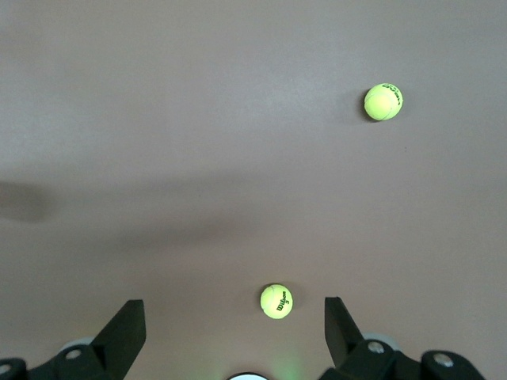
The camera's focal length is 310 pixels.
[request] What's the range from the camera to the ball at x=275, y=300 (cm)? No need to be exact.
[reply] 63 centimeters
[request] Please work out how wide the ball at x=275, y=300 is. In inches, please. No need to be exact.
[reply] 3 inches
